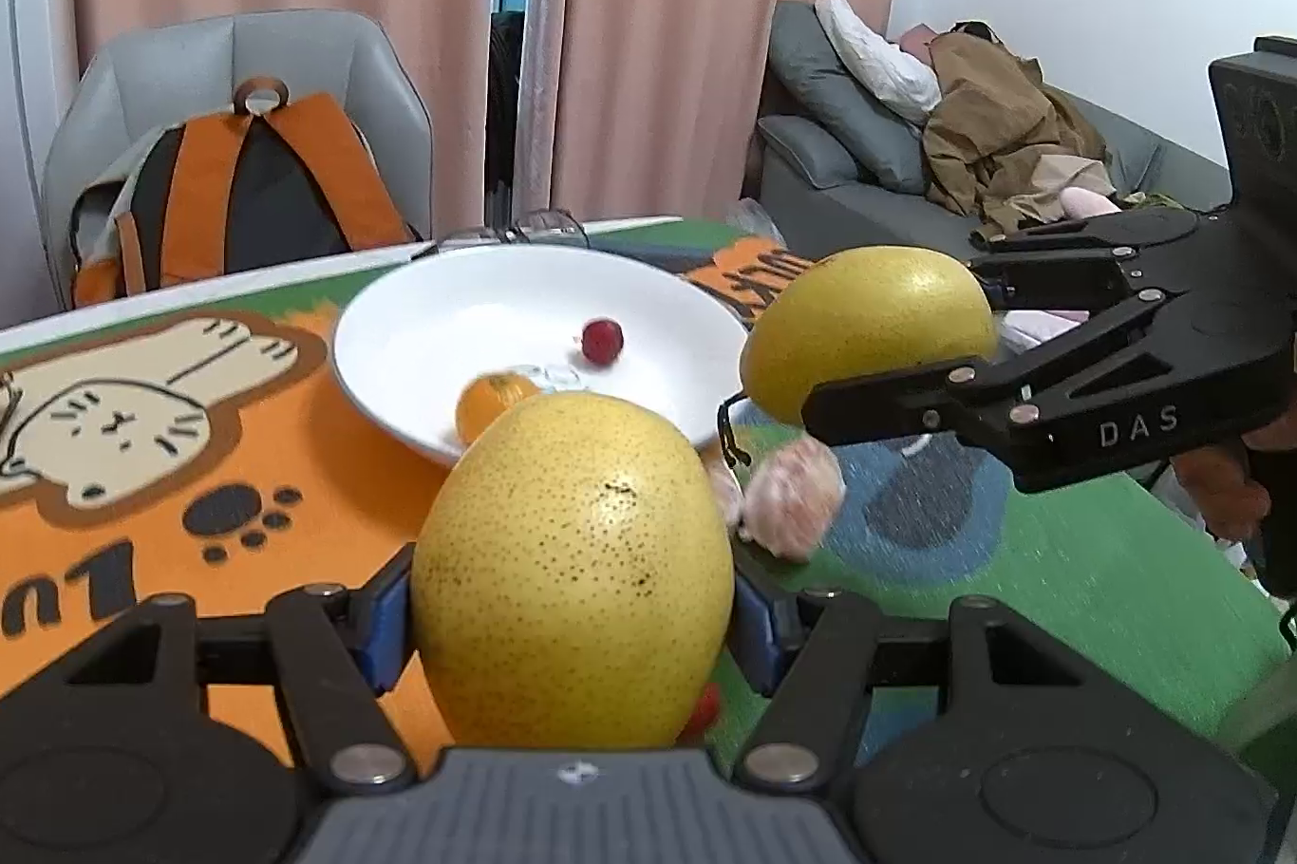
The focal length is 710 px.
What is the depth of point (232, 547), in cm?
25.8
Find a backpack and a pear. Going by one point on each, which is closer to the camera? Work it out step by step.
Backpack: at (252, 194), depth ≈ 64.7 cm
Pear: at (572, 573), depth ≈ 10.4 cm
Comparison: 10.4 < 64.7
Closer to the camera: pear
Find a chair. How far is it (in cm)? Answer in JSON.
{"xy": [223, 61], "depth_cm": 72.4}
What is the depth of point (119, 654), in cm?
7.5
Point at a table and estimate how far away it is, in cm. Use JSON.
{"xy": [109, 516], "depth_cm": 25.8}
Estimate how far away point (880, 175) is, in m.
1.89
